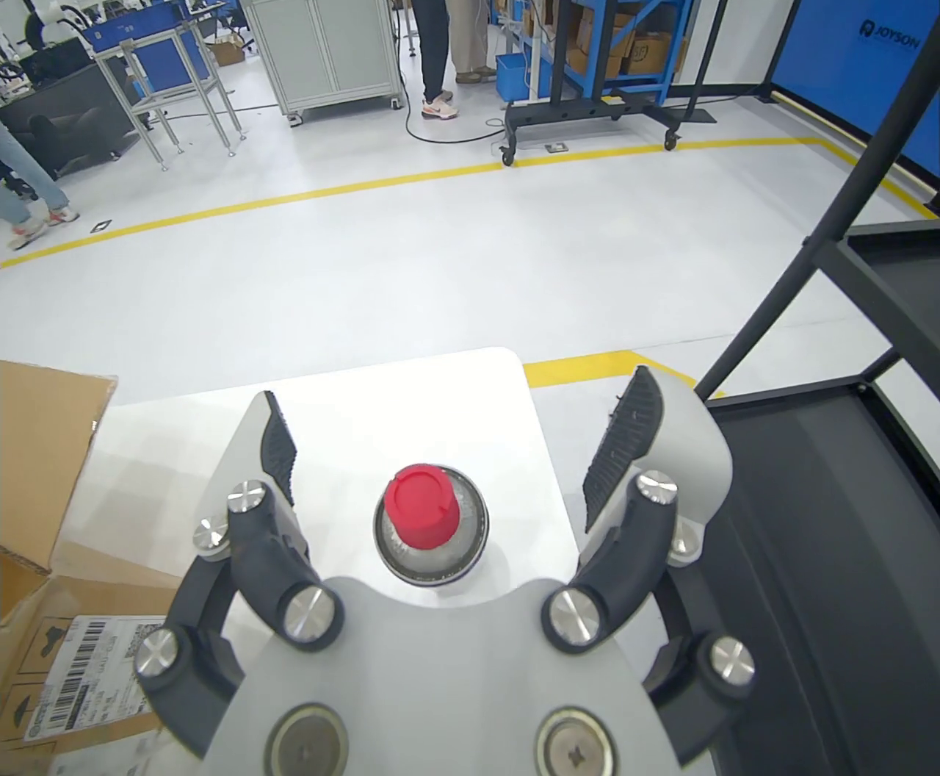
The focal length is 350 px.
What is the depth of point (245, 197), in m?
2.115
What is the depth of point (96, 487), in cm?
37.4
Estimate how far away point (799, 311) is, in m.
1.201
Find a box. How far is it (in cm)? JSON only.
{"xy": [576, 57], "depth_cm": 224.0}
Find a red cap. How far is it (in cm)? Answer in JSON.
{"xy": [422, 508], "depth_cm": 14.7}
